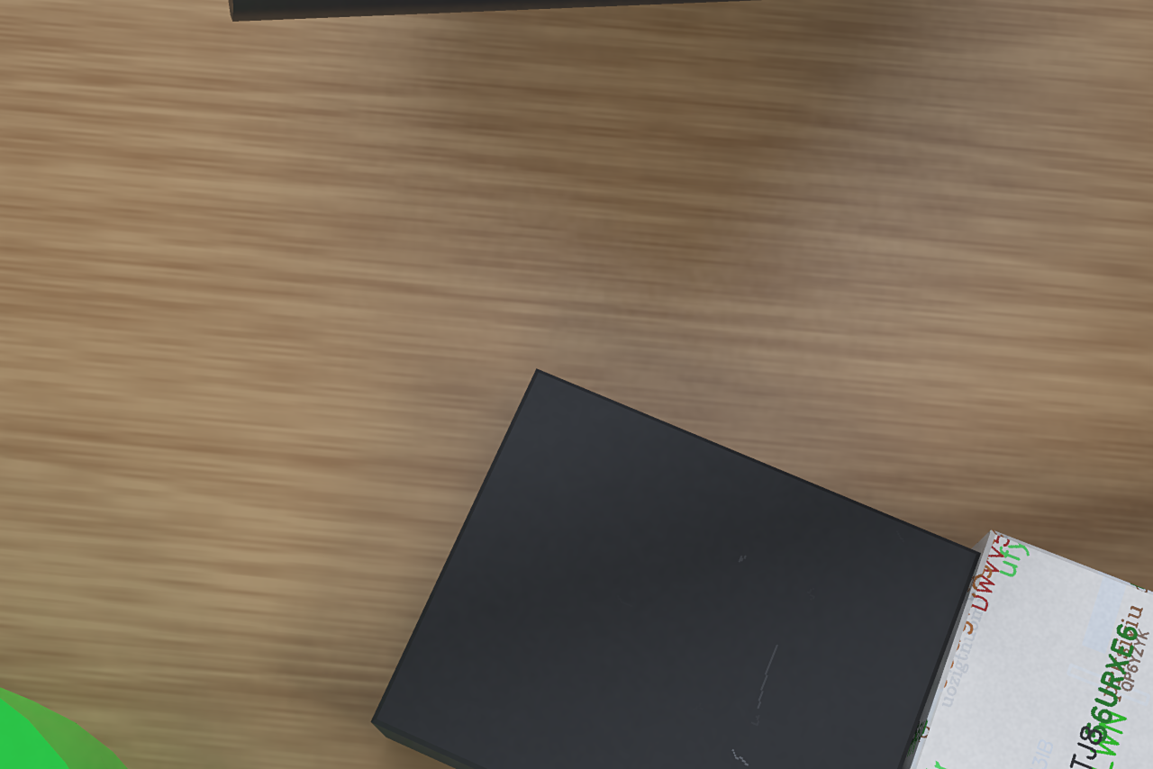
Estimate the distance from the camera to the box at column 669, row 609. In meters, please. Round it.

0.28 m

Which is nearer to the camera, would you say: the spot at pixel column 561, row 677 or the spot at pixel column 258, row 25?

the spot at pixel column 561, row 677

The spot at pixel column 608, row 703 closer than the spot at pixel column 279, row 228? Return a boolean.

true

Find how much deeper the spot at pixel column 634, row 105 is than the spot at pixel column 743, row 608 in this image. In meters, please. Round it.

0.06 m

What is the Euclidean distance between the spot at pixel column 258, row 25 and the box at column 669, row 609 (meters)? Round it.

0.15 m

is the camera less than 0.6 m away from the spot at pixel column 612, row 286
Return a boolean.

true

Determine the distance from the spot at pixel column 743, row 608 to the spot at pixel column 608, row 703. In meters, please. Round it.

0.03 m

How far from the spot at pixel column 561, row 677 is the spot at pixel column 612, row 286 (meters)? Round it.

0.08 m

